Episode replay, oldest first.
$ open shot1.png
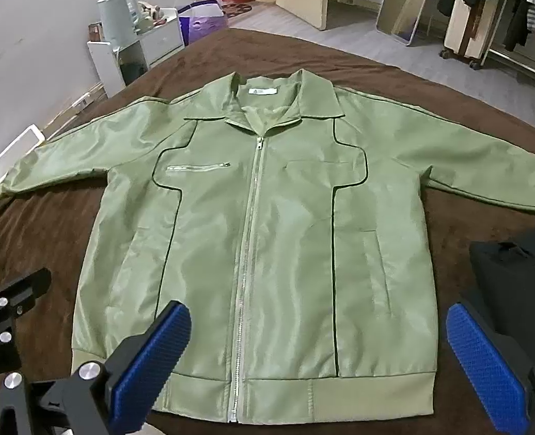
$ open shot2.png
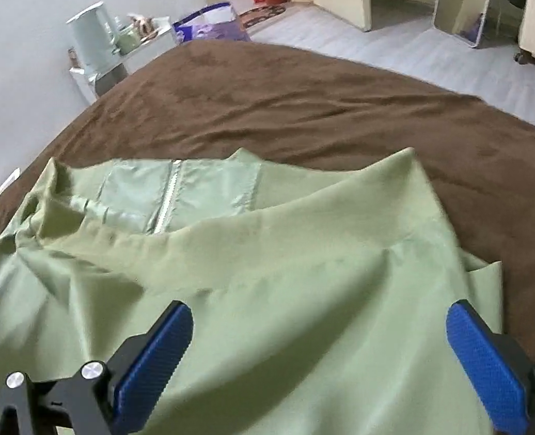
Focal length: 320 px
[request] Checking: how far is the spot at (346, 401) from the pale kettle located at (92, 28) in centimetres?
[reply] Around 128.0 centimeters
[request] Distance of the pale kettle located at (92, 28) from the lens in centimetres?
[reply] Around 89.2 centimeters
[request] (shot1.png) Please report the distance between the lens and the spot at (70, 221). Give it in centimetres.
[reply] Around 50.7 centimeters
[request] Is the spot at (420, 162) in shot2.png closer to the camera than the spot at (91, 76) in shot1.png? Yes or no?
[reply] Yes
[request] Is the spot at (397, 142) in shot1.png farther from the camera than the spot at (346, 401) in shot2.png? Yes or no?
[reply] Yes
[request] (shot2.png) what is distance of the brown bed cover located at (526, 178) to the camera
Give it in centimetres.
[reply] Around 23.2 centimeters
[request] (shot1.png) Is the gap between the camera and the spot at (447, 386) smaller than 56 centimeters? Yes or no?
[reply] Yes
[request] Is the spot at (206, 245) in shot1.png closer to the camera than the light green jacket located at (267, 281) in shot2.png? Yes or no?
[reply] No
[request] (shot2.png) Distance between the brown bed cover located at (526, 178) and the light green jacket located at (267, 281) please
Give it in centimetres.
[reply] Around 26.1 centimeters
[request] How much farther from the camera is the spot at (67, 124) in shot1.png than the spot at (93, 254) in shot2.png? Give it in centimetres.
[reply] 110.8 centimeters
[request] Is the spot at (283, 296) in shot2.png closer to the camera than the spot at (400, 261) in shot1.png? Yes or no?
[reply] Yes
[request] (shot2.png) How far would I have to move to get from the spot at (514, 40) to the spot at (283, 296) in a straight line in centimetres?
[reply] Around 194.7 centimeters
